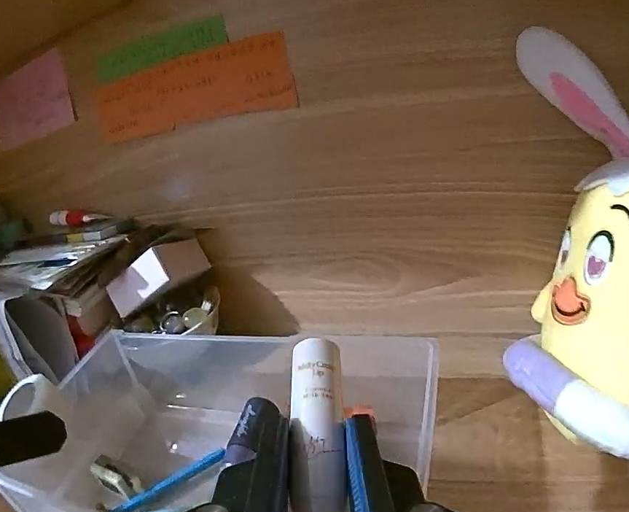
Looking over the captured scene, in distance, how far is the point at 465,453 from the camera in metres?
0.266

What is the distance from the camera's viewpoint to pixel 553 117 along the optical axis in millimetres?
285

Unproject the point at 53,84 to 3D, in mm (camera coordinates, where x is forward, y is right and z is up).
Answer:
(397, -273, 192)

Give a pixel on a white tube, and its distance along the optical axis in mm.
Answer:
[316, 411], 112 mm

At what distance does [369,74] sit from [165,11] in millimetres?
185

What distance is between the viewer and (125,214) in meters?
0.442

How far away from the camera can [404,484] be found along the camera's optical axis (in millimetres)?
83

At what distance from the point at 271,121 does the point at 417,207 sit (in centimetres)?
13.7

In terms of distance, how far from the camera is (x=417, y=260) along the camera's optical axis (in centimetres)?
37.0

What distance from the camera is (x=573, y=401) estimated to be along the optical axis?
192 millimetres

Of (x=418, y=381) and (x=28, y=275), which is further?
(x=28, y=275)

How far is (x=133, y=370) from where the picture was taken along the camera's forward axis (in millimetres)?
352

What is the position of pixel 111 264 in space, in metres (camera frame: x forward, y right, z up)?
(0.366, -0.177, -0.003)

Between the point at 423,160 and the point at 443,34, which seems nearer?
the point at 443,34

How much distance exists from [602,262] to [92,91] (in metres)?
0.448

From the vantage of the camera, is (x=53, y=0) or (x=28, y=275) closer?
(x=53, y=0)

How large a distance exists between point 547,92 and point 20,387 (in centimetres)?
36.3

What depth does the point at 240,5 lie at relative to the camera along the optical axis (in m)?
0.318
